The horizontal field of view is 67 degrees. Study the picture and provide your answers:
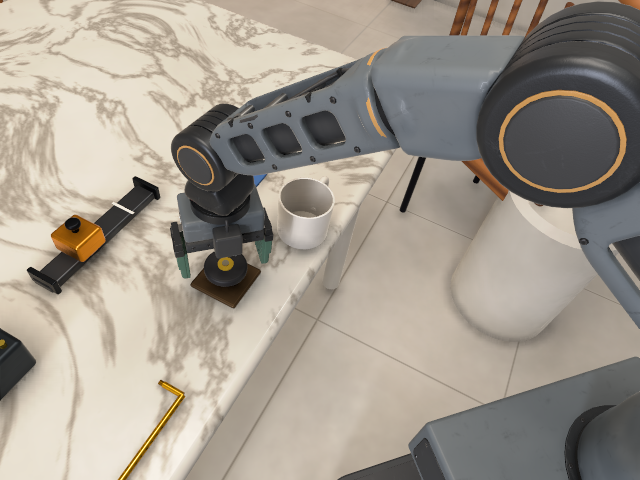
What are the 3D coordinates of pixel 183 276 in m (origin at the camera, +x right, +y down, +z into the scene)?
(-0.178, 0.048, 0.634)

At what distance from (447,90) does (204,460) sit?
1.200 m

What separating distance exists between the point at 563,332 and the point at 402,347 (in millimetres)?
560

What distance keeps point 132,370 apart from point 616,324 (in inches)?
64.03

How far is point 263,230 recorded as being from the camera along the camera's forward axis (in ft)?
1.970

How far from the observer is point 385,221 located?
1821 millimetres

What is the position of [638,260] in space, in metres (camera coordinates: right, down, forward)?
(0.207, 0.013, 0.316)

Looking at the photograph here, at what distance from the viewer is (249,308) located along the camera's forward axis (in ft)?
2.236

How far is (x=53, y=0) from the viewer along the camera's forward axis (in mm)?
1122

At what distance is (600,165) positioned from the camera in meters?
0.265

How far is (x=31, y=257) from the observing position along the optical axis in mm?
691

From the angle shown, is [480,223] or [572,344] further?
[480,223]

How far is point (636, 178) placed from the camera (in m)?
0.263

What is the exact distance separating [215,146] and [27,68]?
0.730 metres

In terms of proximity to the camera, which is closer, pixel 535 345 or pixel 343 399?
pixel 343 399

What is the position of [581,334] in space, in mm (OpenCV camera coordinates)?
(865, 313, 1610)

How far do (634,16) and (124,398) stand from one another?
23.86 inches

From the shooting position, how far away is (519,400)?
0.548 metres

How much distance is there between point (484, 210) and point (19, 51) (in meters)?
1.590

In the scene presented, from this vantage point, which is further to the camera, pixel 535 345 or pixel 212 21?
pixel 535 345

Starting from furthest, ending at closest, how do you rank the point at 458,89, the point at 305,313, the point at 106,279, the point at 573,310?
1. the point at 573,310
2. the point at 305,313
3. the point at 106,279
4. the point at 458,89

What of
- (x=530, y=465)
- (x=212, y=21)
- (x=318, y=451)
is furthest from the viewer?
(x=318, y=451)

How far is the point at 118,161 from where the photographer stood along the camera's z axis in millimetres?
828
